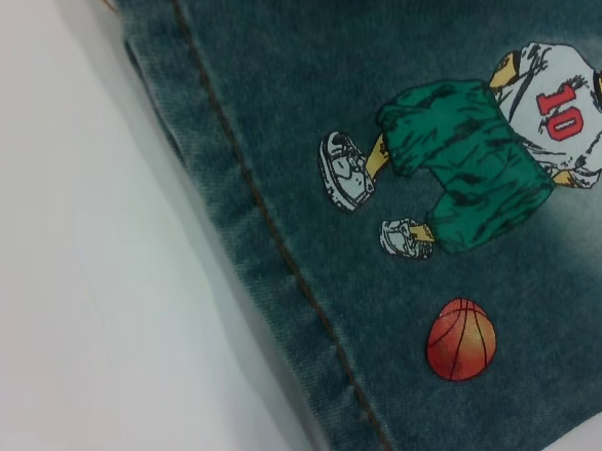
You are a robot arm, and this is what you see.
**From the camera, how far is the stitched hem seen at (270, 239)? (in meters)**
It's about 0.18 m away.

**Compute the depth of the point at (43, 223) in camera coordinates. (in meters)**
I'd estimate 0.16 m.

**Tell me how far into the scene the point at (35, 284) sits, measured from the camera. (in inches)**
The camera is 6 in from the point at (35, 284).

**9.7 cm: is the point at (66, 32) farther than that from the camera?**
yes

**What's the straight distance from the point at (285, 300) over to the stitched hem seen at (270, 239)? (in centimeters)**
I'd say 2 cm.

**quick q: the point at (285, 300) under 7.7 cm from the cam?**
no

